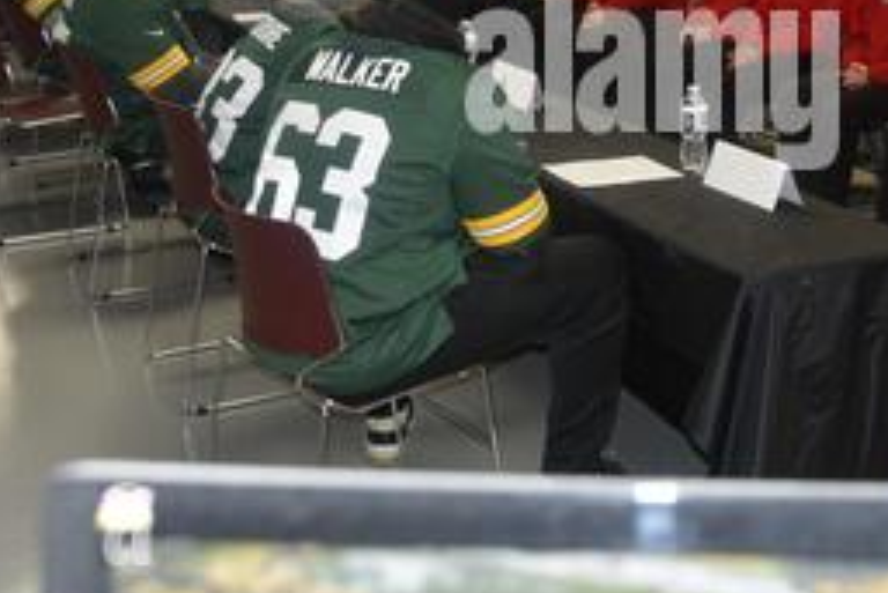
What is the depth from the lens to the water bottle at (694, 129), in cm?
337.4
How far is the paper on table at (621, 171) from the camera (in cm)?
325.6
